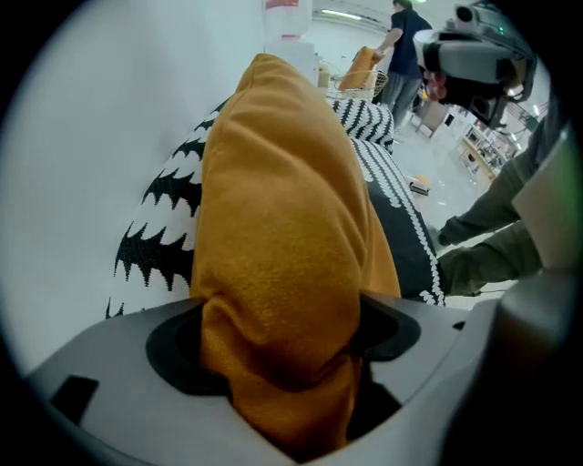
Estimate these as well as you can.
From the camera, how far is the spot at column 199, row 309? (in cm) Approximately 6.3 cm
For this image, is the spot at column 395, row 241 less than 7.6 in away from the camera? Nope
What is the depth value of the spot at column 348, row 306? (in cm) Approximately 6.2 cm
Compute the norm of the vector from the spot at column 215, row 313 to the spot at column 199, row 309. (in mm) Approximately 10 mm
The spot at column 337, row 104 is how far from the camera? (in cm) Approximately 47.2 cm
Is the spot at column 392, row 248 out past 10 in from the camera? Yep
